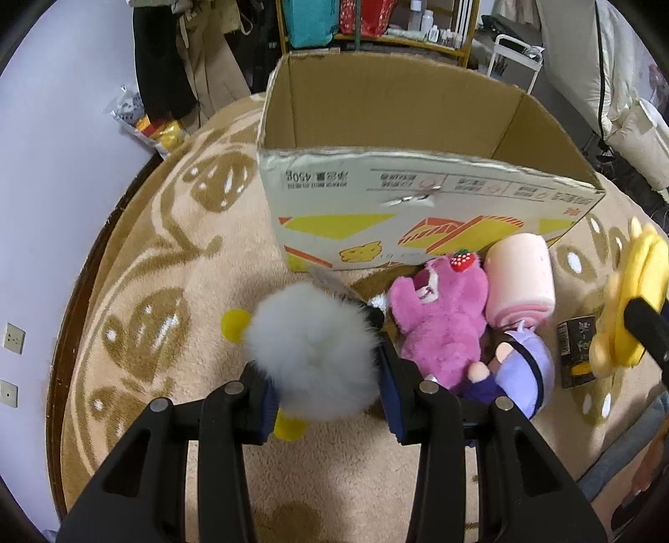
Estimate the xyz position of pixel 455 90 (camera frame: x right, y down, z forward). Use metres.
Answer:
(0.117, -0.172, 0.176)

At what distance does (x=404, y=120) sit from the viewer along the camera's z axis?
0.21 meters

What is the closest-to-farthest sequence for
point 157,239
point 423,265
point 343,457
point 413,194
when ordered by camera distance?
point 413,194
point 343,457
point 423,265
point 157,239

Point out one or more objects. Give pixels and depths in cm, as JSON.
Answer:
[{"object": "white fluffy toy", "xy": [314, 347], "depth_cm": 8.5}, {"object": "box", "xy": [376, 196], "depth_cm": 11.6}]

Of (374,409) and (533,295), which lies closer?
(533,295)

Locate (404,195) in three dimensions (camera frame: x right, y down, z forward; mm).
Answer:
(35, -37, 116)

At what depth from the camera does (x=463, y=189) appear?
0.11 m

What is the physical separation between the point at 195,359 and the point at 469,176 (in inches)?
8.34

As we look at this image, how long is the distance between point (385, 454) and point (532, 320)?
134 mm

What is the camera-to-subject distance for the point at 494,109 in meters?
0.19

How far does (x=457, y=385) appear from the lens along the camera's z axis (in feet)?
0.41

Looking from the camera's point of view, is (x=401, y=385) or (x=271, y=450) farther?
(x=271, y=450)

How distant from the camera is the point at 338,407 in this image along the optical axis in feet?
0.28

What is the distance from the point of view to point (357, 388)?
0.09 m

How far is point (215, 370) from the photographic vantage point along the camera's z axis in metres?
0.17

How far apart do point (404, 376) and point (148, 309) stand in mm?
225

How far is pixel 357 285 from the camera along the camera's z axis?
0.19 m

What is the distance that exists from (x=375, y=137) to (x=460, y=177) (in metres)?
0.16
